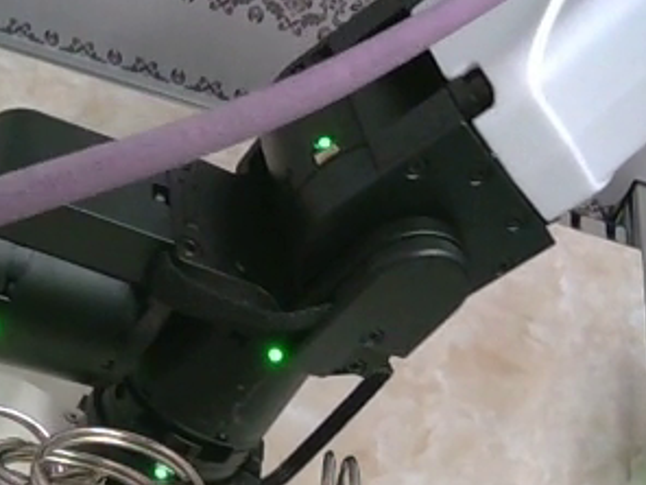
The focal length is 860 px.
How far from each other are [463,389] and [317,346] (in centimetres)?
30.2

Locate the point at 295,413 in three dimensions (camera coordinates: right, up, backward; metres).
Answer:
(-0.015, -0.095, -0.474)

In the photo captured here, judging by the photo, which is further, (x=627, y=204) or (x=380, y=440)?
(x=627, y=204)

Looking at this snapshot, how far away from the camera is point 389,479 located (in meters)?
0.453

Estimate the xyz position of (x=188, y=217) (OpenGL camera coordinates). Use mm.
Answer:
(-37, 7, -236)

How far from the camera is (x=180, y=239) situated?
0.226 m

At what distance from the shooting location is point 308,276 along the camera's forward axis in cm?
22.7

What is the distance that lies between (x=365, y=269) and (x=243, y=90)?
0.567 meters

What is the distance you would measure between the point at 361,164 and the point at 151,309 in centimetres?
7.1

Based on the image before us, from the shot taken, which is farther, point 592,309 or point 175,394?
point 592,309

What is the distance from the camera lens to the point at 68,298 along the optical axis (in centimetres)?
22.6

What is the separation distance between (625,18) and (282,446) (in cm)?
31.4

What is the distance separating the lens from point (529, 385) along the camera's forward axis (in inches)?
20.67

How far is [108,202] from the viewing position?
8.61 inches

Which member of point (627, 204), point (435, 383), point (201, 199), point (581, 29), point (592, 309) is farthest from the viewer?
point (627, 204)

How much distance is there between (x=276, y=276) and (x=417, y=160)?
0.054 m

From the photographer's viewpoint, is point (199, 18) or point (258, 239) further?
point (199, 18)

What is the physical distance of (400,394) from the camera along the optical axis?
0.499m

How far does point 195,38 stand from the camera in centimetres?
74.2

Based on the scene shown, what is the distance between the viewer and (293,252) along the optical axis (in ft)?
0.746

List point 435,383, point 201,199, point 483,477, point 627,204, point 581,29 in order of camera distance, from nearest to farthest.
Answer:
point 581,29 < point 201,199 < point 483,477 < point 435,383 < point 627,204

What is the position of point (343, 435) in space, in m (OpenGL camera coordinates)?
(0.011, -0.106, -0.468)

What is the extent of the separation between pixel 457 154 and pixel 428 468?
0.294 metres
